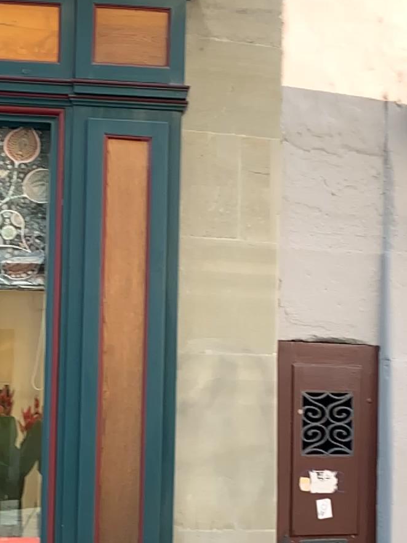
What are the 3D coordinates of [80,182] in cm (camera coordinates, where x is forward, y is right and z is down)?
(436, -54, -38)

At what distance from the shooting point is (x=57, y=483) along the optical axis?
13.8 feet

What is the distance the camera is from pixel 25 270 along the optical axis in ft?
14.6

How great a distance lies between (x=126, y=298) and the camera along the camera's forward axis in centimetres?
430

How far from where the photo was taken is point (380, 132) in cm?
486

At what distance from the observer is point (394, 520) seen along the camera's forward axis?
4.56 metres

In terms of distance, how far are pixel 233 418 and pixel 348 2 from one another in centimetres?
209

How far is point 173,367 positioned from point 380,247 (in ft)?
3.97

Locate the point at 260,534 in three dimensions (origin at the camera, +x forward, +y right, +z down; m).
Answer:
(4.32, 0.26, 1.17)

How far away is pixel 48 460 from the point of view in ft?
13.9

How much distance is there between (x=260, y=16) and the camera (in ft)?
15.5

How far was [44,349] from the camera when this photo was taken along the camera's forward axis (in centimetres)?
432

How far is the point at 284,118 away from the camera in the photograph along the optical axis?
15.4 feet

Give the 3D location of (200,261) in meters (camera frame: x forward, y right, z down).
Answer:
(4.45, -0.01, -0.04)
